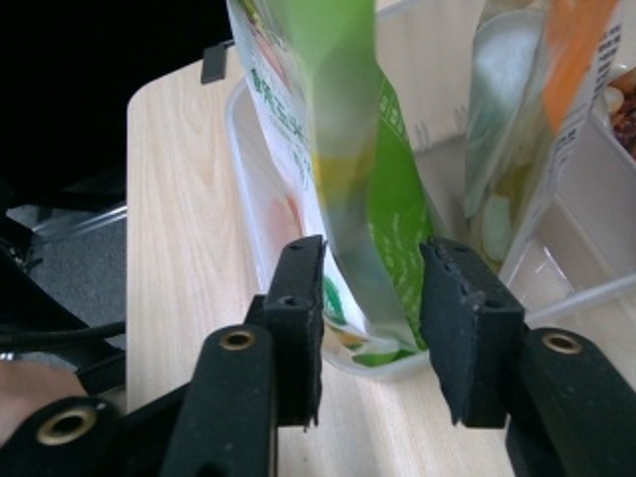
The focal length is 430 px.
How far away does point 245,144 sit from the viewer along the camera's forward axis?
19.8cm

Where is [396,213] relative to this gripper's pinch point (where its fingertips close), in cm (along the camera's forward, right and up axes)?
(3.8, 1.5, 1.5)

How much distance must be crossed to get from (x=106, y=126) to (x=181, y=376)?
0.90 meters

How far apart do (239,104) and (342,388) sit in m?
0.15

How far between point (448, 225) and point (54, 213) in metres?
1.41

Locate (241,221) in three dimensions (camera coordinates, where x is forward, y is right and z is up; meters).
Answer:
(0.287, -0.050, 0.011)

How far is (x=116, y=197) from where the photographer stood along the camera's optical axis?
1.29 meters

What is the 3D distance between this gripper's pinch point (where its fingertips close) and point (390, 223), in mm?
41

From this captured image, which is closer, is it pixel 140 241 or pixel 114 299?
pixel 140 241

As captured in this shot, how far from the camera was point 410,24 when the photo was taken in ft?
0.68

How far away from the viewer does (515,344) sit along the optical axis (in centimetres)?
7.2

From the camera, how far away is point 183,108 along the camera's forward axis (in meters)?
0.36

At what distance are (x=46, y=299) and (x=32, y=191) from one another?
82.1 cm

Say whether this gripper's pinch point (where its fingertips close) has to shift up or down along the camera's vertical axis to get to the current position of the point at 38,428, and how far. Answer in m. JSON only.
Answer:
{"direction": "down", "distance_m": 0.018}

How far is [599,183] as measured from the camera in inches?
8.42

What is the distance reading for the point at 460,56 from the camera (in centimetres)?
22.6

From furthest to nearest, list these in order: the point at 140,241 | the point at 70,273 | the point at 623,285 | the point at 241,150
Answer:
1. the point at 70,273
2. the point at 140,241
3. the point at 241,150
4. the point at 623,285

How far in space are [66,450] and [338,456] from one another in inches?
6.82

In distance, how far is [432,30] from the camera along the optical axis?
0.21 meters

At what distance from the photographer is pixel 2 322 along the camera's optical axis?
0.42m

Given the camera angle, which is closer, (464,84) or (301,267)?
(301,267)

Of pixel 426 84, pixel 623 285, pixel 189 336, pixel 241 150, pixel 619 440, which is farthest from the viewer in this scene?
pixel 189 336

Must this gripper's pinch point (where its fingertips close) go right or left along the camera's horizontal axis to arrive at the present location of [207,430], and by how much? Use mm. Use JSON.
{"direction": "left", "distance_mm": 26}

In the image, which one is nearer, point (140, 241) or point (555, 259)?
point (555, 259)

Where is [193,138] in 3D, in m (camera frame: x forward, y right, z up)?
(0.340, -0.097, 0.079)

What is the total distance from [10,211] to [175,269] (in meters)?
1.35

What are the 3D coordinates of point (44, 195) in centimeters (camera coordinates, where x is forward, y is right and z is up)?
(112.8, -70.2, 11.0)
